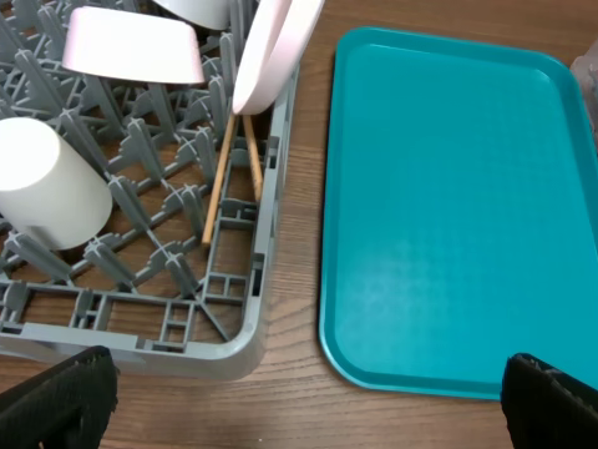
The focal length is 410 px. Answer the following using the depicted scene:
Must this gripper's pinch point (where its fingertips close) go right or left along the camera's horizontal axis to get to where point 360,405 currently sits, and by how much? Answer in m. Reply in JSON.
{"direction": "right", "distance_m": 0.048}

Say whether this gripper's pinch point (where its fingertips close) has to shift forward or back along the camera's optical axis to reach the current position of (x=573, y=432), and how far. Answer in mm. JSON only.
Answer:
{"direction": "back", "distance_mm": 25}

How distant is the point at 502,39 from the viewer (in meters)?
0.529

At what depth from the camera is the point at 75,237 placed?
31.6 cm

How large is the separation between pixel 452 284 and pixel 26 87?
1.470 feet

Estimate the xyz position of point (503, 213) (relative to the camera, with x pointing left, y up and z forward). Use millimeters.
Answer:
(-214, 11, 415)

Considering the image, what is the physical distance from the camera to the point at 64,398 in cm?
7.7

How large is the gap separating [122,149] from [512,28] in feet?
1.714

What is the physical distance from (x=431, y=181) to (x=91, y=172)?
318mm

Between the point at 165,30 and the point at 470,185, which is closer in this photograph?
the point at 165,30

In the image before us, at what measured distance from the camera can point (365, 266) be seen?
1.239ft

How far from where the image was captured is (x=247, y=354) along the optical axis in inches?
10.58

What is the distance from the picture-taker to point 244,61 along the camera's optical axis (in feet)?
1.268

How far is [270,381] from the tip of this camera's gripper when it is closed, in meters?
0.254

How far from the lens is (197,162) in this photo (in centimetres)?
40.5

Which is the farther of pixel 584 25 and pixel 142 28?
pixel 584 25

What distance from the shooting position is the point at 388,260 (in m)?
0.382

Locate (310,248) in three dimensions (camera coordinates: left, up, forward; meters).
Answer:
(-0.011, -0.023, 0.381)

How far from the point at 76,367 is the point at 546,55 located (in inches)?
23.56

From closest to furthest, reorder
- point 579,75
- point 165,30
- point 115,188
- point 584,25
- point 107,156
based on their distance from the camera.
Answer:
point 115,188 < point 165,30 < point 107,156 < point 579,75 < point 584,25

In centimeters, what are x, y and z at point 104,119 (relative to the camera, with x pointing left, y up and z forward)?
(19.2, 10.4, 40.5)

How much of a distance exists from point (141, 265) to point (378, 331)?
215 mm

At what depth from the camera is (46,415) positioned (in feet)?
0.237

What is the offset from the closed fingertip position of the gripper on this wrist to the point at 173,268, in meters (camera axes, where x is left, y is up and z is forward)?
(0.095, 0.001, 0.208)

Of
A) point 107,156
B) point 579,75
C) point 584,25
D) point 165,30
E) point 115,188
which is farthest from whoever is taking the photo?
point 584,25

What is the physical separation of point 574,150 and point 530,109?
7.1 cm
